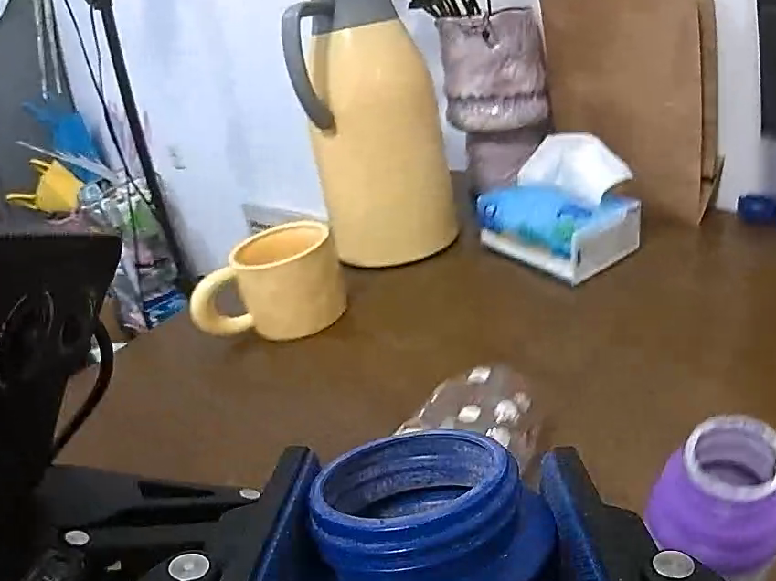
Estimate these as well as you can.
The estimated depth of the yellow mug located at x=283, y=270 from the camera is 45.8 cm.
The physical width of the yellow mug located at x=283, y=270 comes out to 13.9 cm.
